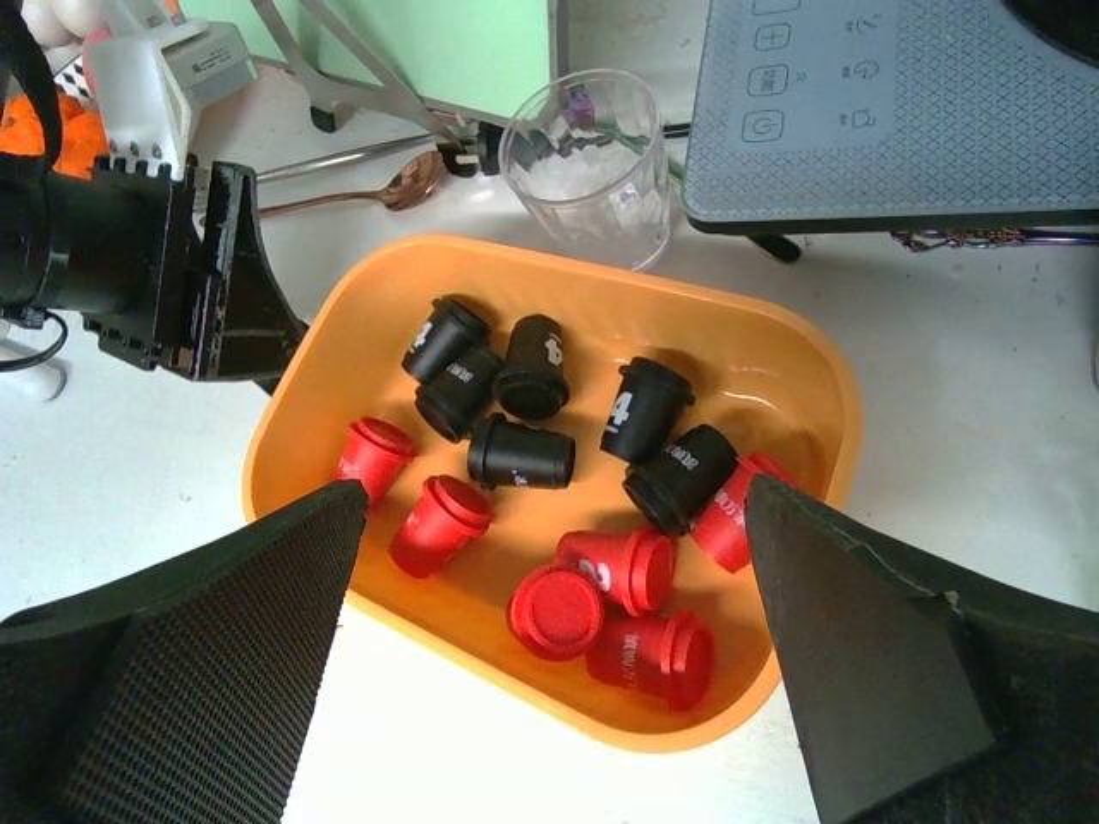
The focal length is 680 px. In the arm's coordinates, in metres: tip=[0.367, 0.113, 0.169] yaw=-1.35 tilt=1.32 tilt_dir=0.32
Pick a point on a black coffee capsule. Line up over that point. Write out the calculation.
Black coffee capsule: at (677, 481)
Going straight down, the gripper lands at: (659, 597)
Gap right in the image ~ 0.012 m
Gap up in the image ~ 0.043 m
Image right, in the arm's axes = (cos(yaw), sin(yaw)) = (cos(-1.35), sin(-1.35)) = (0.219, -0.976)
Image up, in the arm's axes = (-sin(yaw), cos(yaw)) = (0.976, 0.219)
Move = gap right * image right + gap up * image up = 0.012 * (0.219, -0.976) + 0.043 * (0.976, 0.219) = (0.045, -0.002) m
New position = tip + move = (0.367, 0.113) + (0.045, -0.002) = (0.412, 0.111) m
Distance to move = sqrt(0.045**2 + (-0.002)**2) = 0.045 m
Lined up already (within 0.02 m)? 0.045 >= 0.02, so no
